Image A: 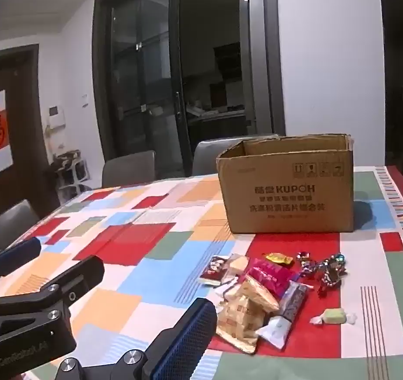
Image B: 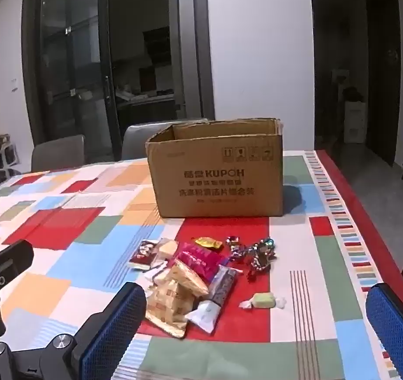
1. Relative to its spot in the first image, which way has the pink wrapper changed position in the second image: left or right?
left
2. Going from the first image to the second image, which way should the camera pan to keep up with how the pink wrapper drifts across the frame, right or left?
left
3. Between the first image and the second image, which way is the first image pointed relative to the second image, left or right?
left
